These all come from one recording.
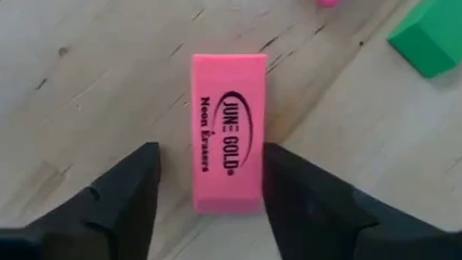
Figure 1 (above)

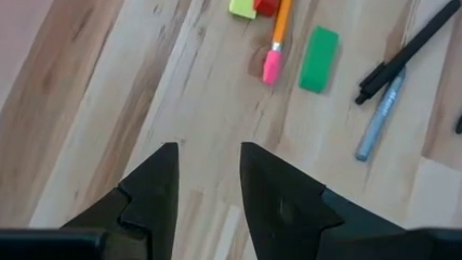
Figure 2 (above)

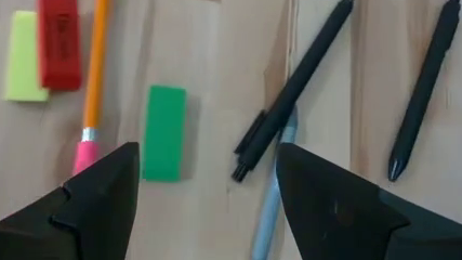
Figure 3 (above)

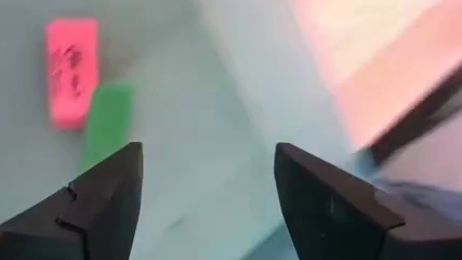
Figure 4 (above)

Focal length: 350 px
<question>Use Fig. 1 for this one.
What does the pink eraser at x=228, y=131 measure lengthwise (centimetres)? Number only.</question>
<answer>4.6</answer>
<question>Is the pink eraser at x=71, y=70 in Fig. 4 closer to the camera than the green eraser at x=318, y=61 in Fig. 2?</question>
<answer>Yes.</answer>
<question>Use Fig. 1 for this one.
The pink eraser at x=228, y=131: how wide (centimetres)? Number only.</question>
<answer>2.0</answer>
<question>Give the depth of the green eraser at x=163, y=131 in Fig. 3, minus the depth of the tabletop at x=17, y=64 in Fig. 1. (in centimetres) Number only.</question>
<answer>8.4</answer>
